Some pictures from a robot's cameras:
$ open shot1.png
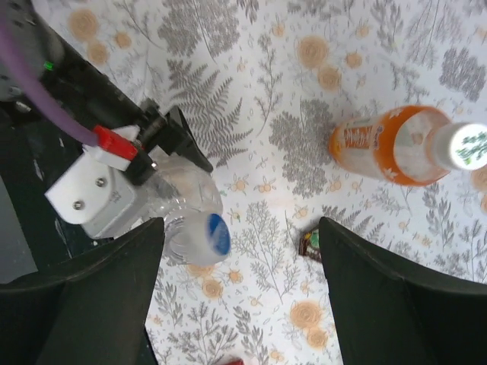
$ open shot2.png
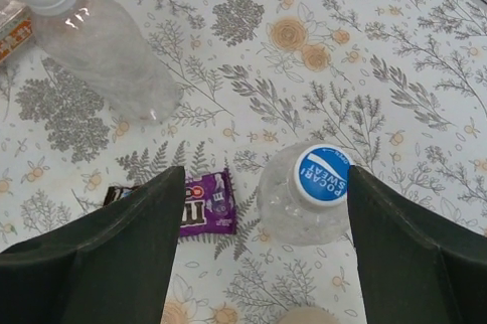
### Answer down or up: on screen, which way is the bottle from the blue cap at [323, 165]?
up

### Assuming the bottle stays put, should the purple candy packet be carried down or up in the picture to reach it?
up

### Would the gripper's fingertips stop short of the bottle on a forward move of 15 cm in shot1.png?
no

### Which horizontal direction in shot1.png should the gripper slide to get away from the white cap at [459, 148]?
left

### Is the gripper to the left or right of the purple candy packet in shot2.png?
right

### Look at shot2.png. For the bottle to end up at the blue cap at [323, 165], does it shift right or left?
right

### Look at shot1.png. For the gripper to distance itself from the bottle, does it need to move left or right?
left

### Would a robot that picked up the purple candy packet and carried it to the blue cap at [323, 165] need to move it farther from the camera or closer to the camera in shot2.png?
closer

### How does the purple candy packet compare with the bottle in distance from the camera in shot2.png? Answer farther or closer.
farther

